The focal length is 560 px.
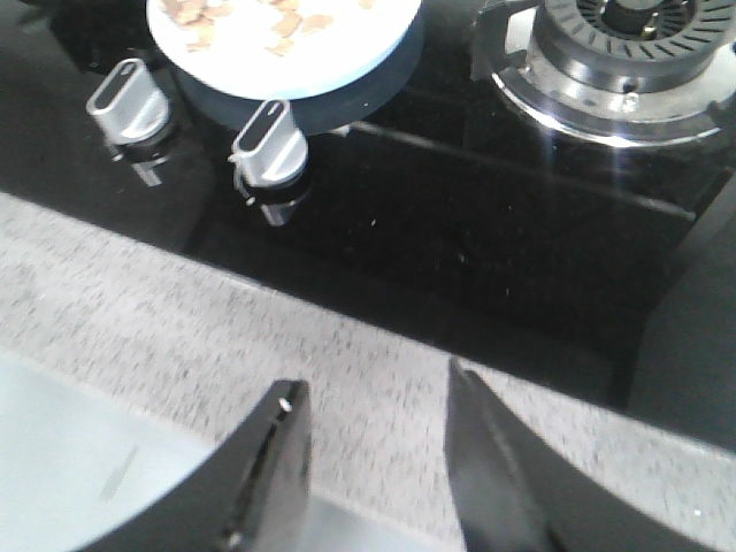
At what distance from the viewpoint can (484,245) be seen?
1.011ft

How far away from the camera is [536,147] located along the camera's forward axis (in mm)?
335

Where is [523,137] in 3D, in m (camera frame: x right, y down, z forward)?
(0.095, -0.075, 0.339)

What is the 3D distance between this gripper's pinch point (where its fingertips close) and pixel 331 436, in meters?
0.166

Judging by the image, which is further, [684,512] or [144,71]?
[144,71]

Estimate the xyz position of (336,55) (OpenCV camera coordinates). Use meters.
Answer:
(-0.018, -0.135, 0.371)

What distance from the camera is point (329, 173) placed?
33.9 cm

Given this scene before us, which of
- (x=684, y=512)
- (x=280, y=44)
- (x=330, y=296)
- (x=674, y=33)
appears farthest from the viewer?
(x=280, y=44)

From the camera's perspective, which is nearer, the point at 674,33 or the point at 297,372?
the point at 297,372

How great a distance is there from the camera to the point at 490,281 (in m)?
0.298

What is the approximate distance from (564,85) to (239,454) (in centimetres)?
32.5

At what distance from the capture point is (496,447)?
0.272 ft

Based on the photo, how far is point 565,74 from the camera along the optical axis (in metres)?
0.348

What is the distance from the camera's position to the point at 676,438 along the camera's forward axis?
26.0 cm

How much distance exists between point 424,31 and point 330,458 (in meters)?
0.282

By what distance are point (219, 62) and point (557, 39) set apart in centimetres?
21.6

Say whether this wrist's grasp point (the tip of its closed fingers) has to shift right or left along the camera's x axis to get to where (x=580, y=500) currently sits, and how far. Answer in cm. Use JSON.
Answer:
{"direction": "right", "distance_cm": 2.3}

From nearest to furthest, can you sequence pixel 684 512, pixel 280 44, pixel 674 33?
pixel 684 512, pixel 674 33, pixel 280 44

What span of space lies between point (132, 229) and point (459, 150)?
0.649ft

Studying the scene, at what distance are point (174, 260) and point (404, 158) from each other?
147 mm

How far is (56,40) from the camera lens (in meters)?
0.410

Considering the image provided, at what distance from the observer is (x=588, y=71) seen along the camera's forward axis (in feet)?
1.100

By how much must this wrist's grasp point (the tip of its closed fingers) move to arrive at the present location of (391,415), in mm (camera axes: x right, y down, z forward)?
(10, 42, 159)

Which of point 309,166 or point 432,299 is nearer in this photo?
point 432,299

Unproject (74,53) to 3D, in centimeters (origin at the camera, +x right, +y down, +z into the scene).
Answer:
(-20.4, -14.7, 40.2)

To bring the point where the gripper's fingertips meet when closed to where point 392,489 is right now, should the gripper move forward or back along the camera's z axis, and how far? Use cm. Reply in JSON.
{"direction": "forward", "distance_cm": 14.4}

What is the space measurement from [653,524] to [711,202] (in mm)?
296
